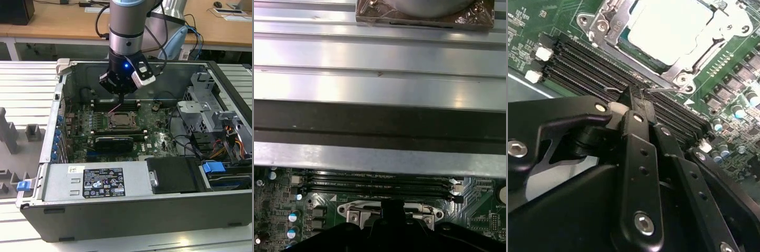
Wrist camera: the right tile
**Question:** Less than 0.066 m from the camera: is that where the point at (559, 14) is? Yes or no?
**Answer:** No.

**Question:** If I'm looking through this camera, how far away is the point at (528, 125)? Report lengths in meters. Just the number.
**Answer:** 0.078

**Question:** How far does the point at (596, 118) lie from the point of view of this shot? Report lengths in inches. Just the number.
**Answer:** 4.0

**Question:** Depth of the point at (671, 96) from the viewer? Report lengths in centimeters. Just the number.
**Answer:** 20.4

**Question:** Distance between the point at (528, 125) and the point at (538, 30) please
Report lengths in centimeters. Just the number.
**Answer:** 11.9

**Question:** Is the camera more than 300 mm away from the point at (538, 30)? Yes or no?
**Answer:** No.

